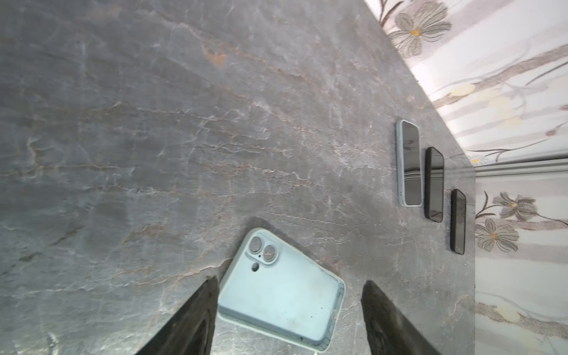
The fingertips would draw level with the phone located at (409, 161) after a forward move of 0.278m.
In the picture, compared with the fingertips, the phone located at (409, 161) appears higher.
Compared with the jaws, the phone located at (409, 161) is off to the right.
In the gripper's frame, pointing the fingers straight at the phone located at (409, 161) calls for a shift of 0.226m right and 0.058m down.
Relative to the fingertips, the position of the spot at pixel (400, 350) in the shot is lower.
